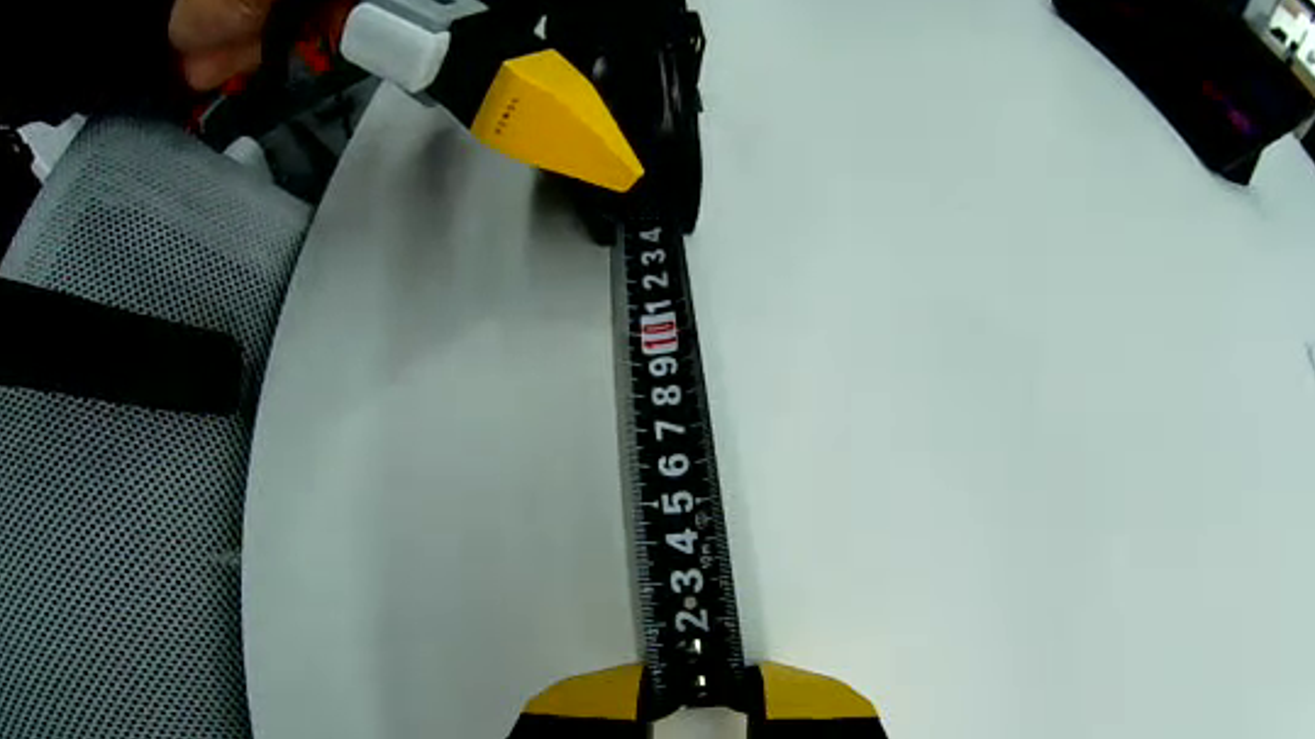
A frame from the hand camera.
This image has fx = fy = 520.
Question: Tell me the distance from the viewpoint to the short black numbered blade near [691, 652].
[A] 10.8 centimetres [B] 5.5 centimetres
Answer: A

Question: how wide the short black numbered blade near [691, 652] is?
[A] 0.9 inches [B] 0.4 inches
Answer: A

